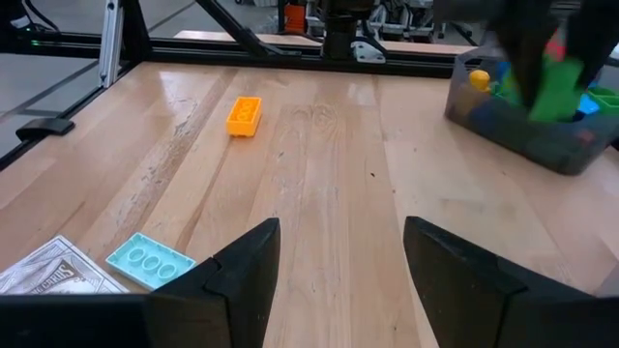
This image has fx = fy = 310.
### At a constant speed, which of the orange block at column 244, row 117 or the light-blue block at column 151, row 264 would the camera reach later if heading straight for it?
the orange block

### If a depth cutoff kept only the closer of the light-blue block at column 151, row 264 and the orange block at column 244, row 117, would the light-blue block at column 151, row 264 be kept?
yes

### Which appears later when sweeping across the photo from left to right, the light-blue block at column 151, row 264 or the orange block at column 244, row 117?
the orange block

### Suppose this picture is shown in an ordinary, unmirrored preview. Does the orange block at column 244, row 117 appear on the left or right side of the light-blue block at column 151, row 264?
right

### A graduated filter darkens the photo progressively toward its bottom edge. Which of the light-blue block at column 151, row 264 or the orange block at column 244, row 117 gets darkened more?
the light-blue block

